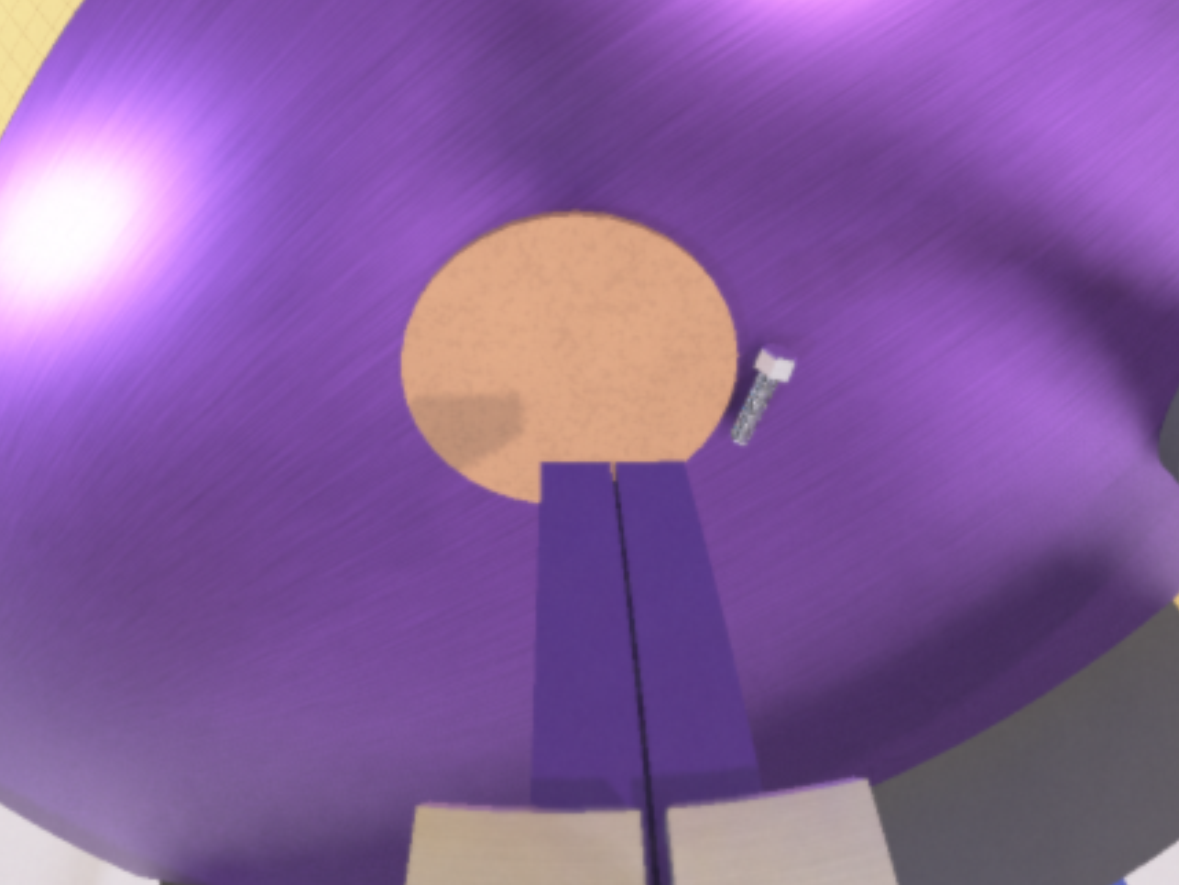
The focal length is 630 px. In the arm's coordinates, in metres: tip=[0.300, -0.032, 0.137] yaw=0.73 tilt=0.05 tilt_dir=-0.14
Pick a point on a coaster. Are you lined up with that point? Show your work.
Coaster: at (567, 350)
Spot straight below the gripper: (587, 338)
Gap right in the picture ≈ -0.004 m
Gap up in the picture ≈ -0.003 m
Picture right, in the arm's axes = (cos(yaw), sin(yaw)) = (cos(0.73), sin(0.73)) = (0.745, 0.667)
Picture up, in the arm's axes = (-sin(yaw), cos(yaw)) = (-0.667, 0.745)
Move = gap right × picture right + gap up × picture up = -0.004 × (0.745, 0.667) + (-0.003) × (-0.667, 0.745) = (-0.001, -0.005) m
New position = tip + move = (0.300, -0.032) + (-0.001, -0.005) = (0.299, -0.037) m
Length of the move = √((-0.001)² + (-0.005)²) = 0.005 m
Lined up (within 0.02 m)? 0.005 < 0.02, so yes
